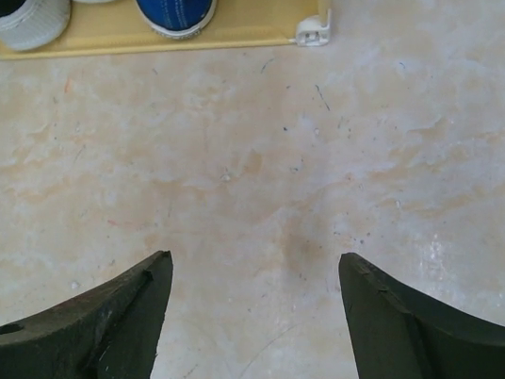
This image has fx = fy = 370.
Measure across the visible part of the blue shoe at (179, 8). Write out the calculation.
Real size ≈ 6.0 cm
Edge pixels: (138, 8), (215, 8)
Size in the image = 215 - 138 = 77 px
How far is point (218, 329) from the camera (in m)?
0.303
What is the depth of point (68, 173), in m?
0.343
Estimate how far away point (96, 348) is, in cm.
7.7
